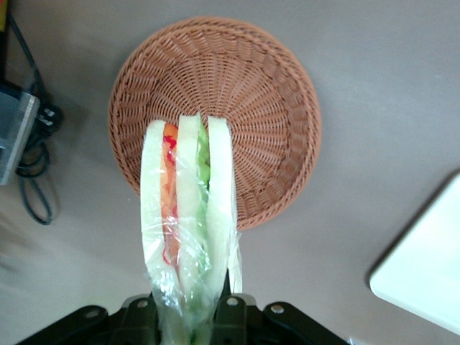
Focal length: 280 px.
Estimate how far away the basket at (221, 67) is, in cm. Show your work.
Physical span ≈ 28.3 cm
Edges: (115, 81), (318, 153)
Span in the image = √((318 − 115)² + (153 − 81)²) = 215 px
Depth = focal length × physical span ÷ span in the image = 280 × 28.3 ÷ 215 = 36.9 cm
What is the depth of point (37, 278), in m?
0.58
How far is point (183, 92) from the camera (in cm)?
40.3
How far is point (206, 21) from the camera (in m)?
0.33
